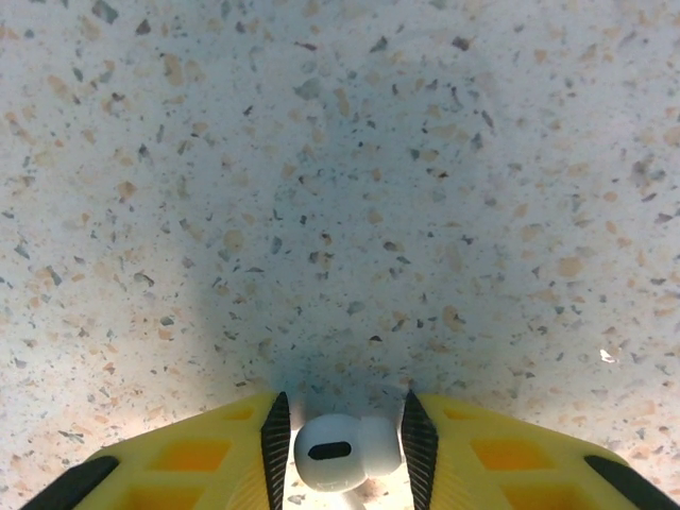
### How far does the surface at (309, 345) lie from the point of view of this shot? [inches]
3.5 in

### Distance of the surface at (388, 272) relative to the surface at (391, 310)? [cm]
0.8 cm

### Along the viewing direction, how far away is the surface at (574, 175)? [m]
0.074 m

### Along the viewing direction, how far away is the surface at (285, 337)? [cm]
9.0 cm

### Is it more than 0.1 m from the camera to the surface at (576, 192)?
No

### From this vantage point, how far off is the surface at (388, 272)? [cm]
8.3 cm

